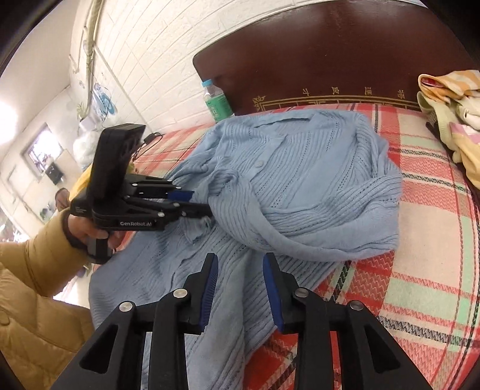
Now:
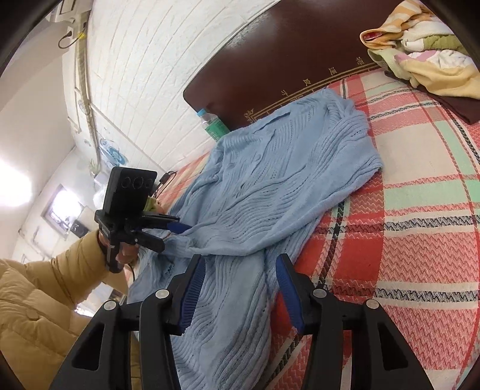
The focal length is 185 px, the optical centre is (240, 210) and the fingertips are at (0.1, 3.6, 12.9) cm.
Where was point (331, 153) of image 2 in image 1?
[355, 212]
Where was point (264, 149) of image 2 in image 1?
[269, 156]
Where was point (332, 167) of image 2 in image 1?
[349, 226]
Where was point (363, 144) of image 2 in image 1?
[391, 217]
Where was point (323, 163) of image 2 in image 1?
[340, 217]
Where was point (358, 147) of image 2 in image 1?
[384, 217]
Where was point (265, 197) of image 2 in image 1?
[261, 223]
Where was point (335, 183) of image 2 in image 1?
[342, 243]
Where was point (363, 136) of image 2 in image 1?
[394, 206]
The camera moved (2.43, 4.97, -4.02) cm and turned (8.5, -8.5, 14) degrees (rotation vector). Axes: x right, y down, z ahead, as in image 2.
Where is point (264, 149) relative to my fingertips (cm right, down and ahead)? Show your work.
Match in image 1: (269, 156)
Lens distortion: small
Corrected for the turn = (269, 156) rotated by (-8.5, 8.5, -14) degrees = (285, 175)
Parallax in y = 175 - 149 = 26 px
Pixels from centre = 175 - 210 = -35 px
Depth = (focal length * move down - pixels from centre * move ahead) / parallax = (185 * 4.97 - (-35) * (-4.02)) / 26 = (919.45 - 140.7) / 26 = 778.75 / 26 = 30.0 cm
Right of the camera: about 4.0 cm
Down from the camera: about -10.2 cm
Offset = (right, down, depth) - fingertips = (4.0, -10.2, 30.0) - (0.1, 3.6, 12.9) = (3.9, -13.8, 17.1) cm
Between the fingers? no
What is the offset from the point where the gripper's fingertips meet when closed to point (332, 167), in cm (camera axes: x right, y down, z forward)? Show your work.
Match in image 1: (349, 226)
Lens distortion: too large to triangulate
Depth: about 14.1 cm
Right of the camera: about 7.8 cm
Down from the camera: about -3.7 cm
Offset = (right, down, depth) - fingertips = (7.8, -3.7, 14.1) - (0.1, 3.6, 12.9) = (7.7, -7.3, 1.2) cm
Between the fingers? no
